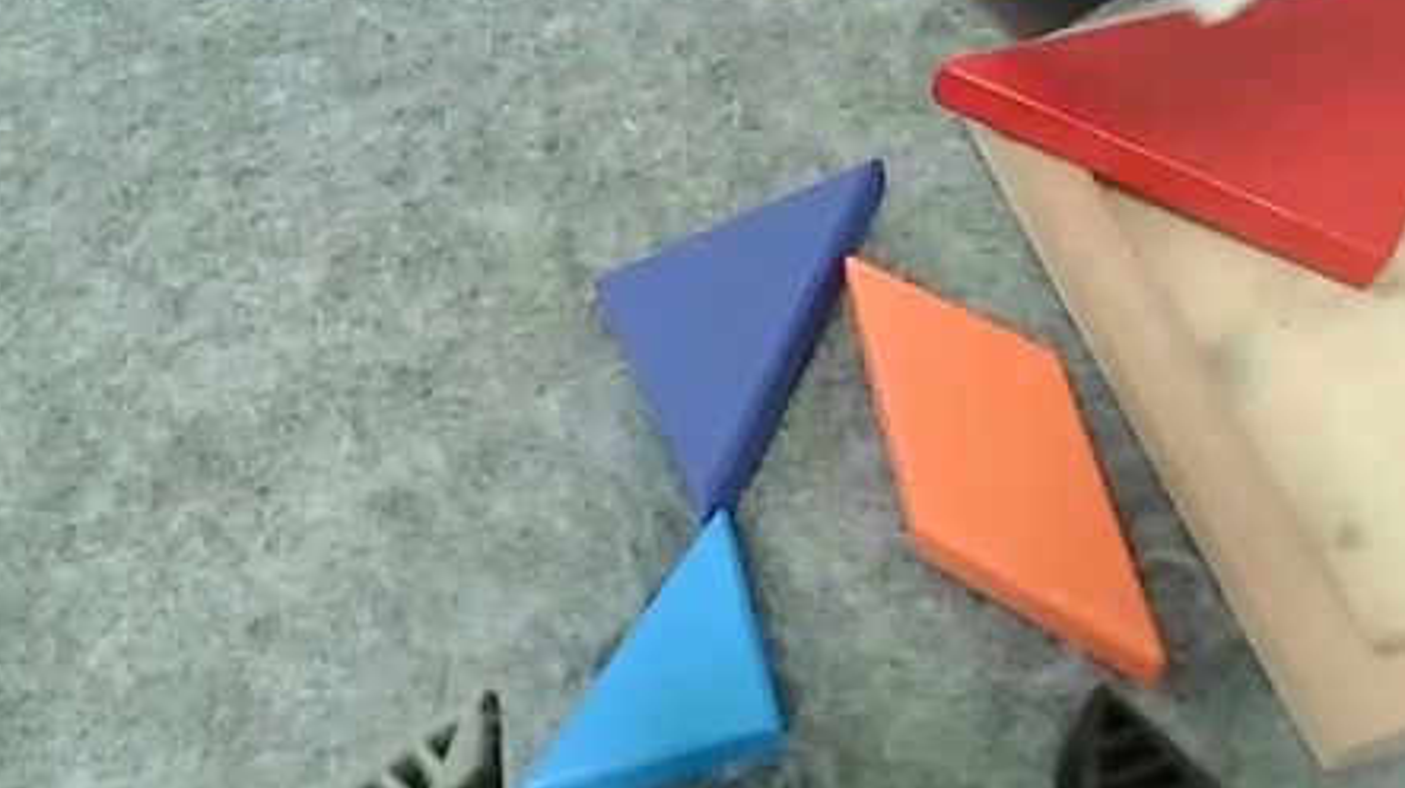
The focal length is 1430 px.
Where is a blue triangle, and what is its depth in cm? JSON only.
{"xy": [669, 694], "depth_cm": 18.0}
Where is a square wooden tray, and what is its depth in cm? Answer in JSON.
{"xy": [1234, 583], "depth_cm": 18.4}
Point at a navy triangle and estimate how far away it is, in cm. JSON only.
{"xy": [742, 312], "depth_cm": 21.1}
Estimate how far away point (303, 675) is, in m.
0.201
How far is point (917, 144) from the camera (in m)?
0.229
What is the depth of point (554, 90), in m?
0.250
